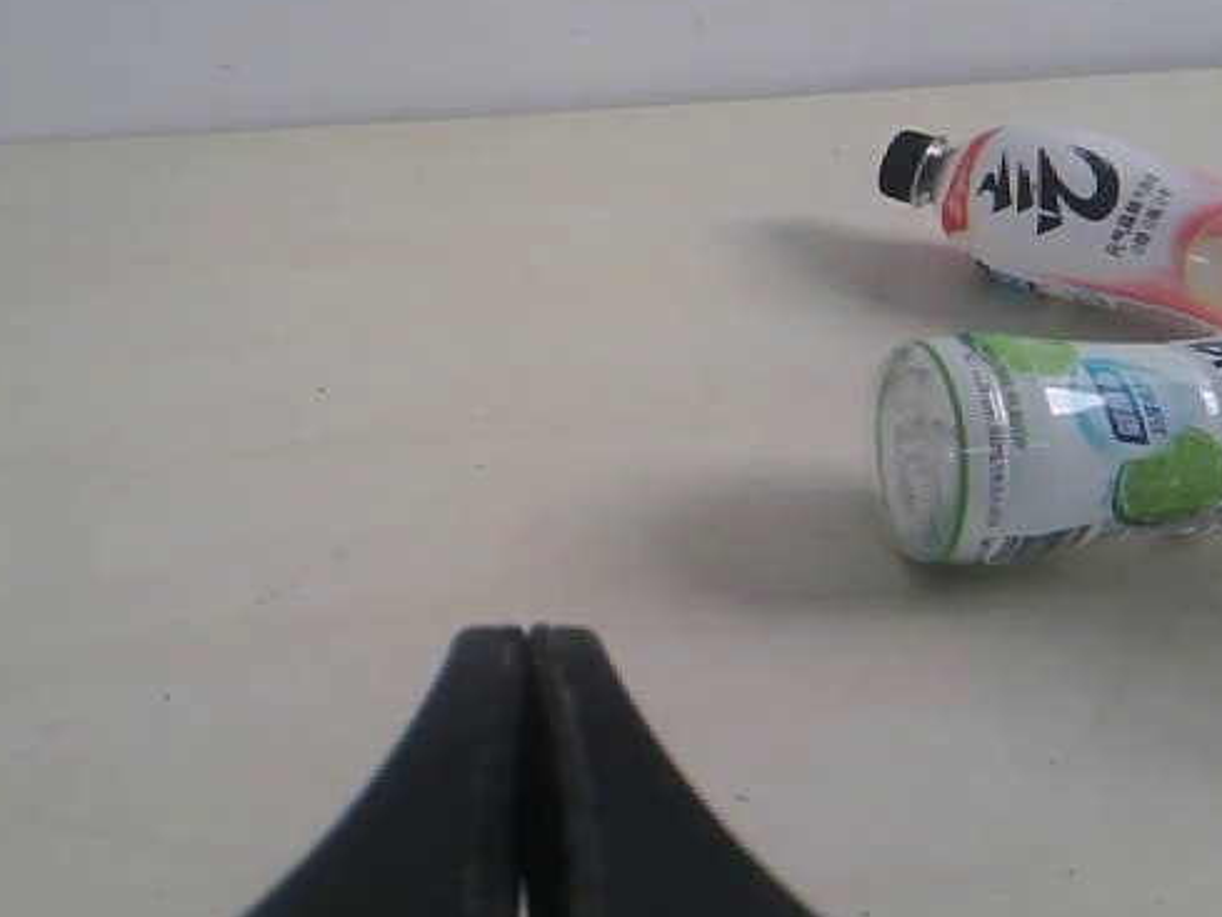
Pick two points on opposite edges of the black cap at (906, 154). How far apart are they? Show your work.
Physical size ≈ 3.0 cm
Opposite edges: (889, 195), (917, 131)
Apparent size = √((917 − 889)² + (195 − 131)²) = 70 px
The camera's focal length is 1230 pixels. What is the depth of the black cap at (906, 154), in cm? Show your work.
Distance from the camera = focal length × physical size / apparent size = 1230 × 3.0 / 70 = 52.7 cm
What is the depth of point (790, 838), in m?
0.305
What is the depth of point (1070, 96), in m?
0.697
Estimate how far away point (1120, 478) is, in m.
0.317
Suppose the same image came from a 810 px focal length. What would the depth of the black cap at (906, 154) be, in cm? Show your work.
Distance from the camera = focal length × physical size / apparent size = 810 × 3.0 / 70 = 34.7 cm
